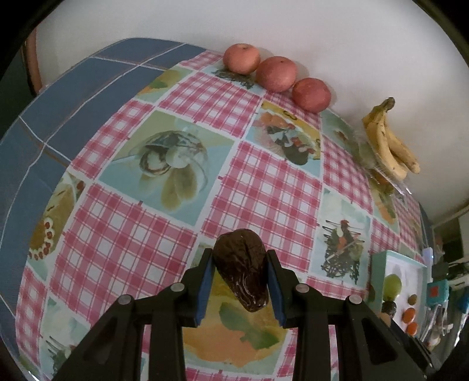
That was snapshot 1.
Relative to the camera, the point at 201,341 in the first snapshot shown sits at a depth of 12.3 centimeters.
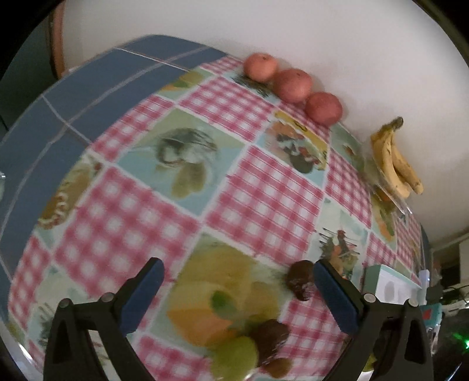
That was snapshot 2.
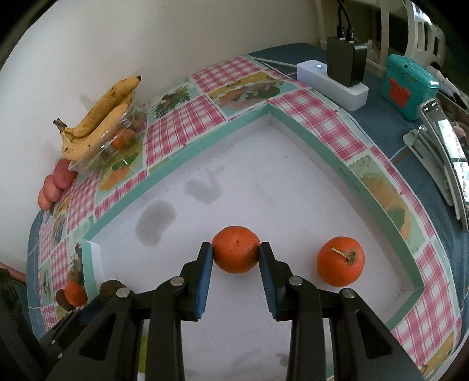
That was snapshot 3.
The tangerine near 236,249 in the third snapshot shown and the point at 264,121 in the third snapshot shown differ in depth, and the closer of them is the tangerine near 236,249 in the third snapshot shown.
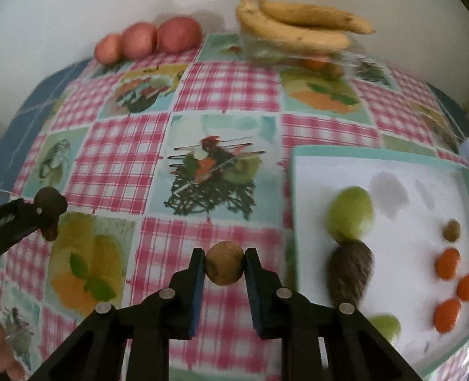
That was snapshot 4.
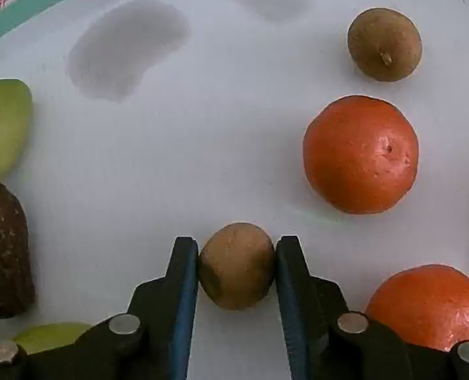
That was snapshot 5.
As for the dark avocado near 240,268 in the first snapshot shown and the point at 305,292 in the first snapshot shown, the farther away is the dark avocado near 240,268 in the first snapshot shown.
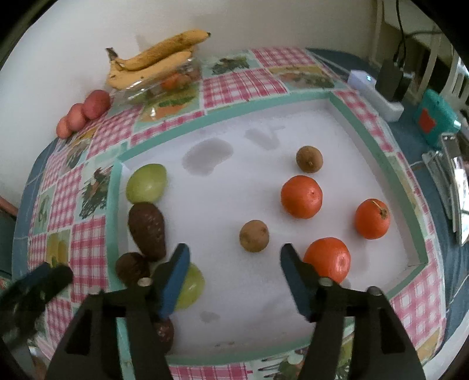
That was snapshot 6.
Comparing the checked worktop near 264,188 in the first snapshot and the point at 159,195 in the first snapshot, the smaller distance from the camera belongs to the point at 159,195 in the first snapshot.
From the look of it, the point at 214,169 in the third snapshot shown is 19.0 centimeters from the camera.
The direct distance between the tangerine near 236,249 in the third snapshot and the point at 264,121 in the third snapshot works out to 14.3 centimeters.
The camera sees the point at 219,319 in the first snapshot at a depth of 13.6 centimeters.
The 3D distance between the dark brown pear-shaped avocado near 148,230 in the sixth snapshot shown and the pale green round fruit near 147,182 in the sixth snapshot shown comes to 4.7 centimeters.
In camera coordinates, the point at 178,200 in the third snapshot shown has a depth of 18.8 centimeters.
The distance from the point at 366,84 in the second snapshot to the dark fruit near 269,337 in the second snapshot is 48.9 centimeters.
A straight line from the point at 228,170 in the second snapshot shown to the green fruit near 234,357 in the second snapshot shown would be 19.2 centimeters long.
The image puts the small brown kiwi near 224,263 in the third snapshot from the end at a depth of 11.0 centimeters.
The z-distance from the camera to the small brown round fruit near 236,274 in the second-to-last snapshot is 11.4 centimeters.
